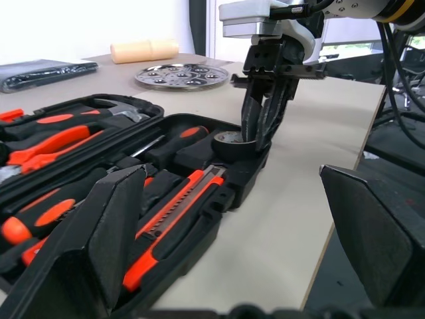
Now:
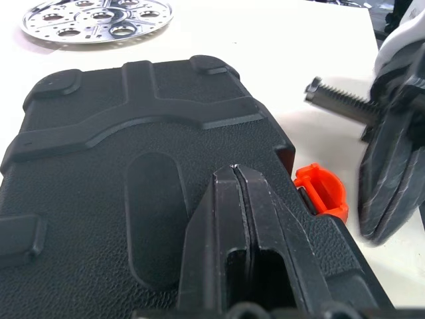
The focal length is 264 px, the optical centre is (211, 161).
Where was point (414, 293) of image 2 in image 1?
[312, 198]
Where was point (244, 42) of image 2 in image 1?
hidden
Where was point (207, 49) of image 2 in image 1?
hidden
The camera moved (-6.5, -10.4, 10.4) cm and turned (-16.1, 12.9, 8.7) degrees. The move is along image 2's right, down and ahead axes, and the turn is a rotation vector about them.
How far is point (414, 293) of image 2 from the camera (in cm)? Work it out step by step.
In image 1: (312, 198)
Lens distortion: too large to triangulate
Depth: about 12.3 cm
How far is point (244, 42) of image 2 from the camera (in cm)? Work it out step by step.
In image 1: hidden, so can't triangulate
Depth: about 30.9 cm
